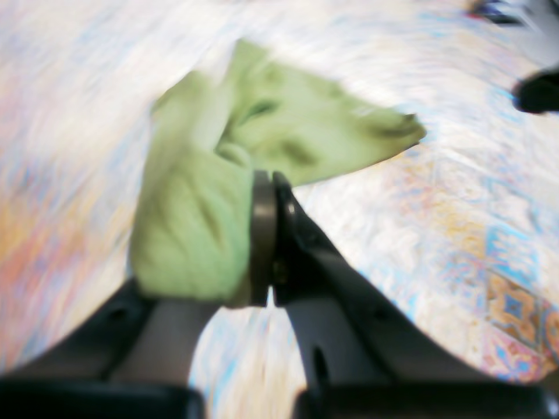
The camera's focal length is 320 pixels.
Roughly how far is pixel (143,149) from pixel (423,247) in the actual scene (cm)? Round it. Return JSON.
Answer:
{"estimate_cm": 42}
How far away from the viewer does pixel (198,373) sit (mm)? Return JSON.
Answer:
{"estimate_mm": 312}
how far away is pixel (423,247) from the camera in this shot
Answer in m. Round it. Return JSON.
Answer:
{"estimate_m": 0.47}
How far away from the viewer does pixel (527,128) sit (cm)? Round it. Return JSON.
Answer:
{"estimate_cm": 69}
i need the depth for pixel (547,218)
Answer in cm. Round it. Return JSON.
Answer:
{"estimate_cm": 57}
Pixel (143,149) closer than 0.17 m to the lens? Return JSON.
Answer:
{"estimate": false}
